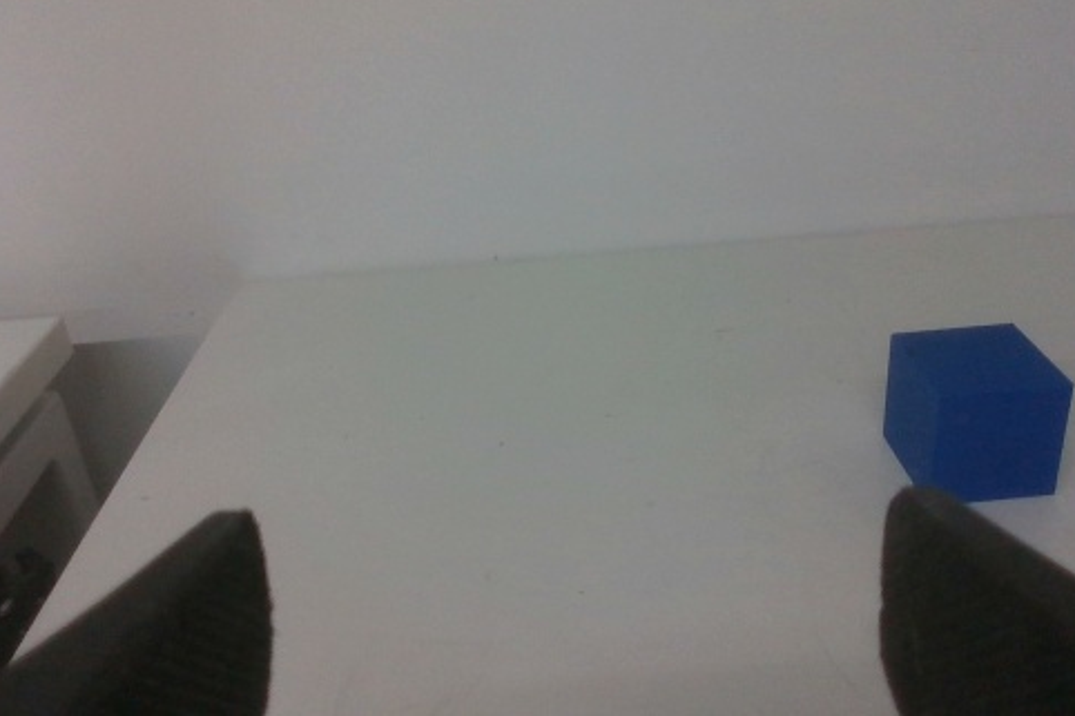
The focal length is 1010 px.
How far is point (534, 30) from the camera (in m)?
0.596
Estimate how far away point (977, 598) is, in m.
0.095
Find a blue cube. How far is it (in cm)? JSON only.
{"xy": [980, 391], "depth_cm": 37.2}
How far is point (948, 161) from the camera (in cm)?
63.5
